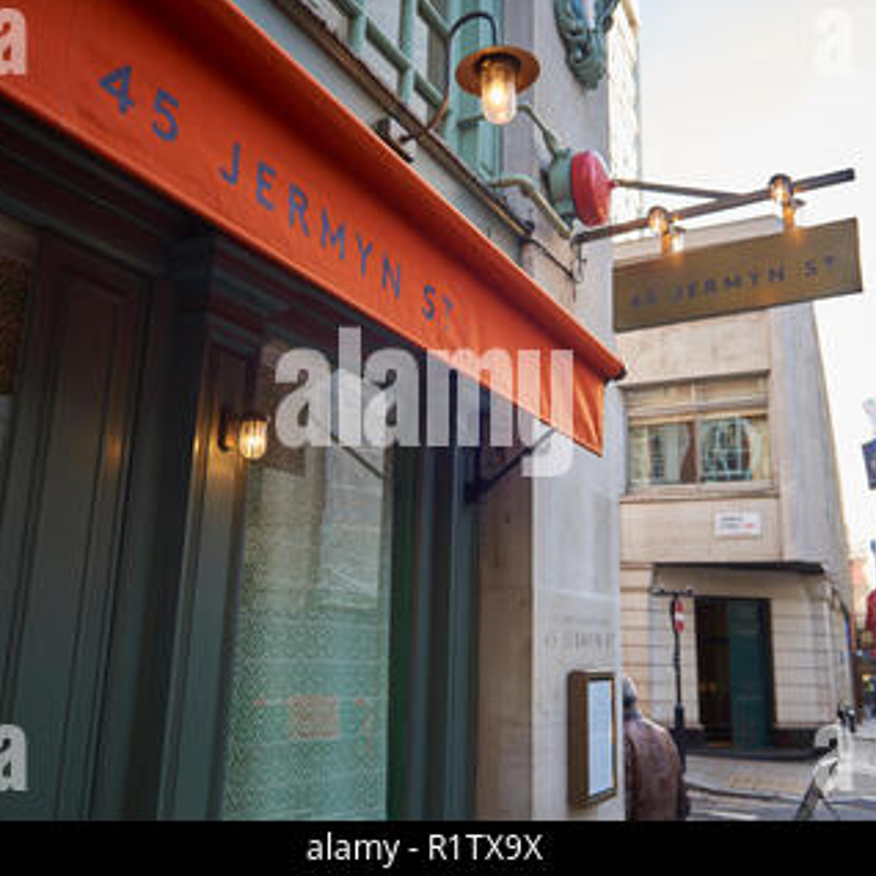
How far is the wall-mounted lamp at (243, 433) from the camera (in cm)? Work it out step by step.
Opposite edges: (217, 436), (269, 436)
Physical span ~ 24.0 cm
Span in the image = 269 - 217 = 52 px
Focal length ~ 790 px
Depth = focal length * physical span / span in the image = 790 * 24.0 / 52 = 364.6 cm
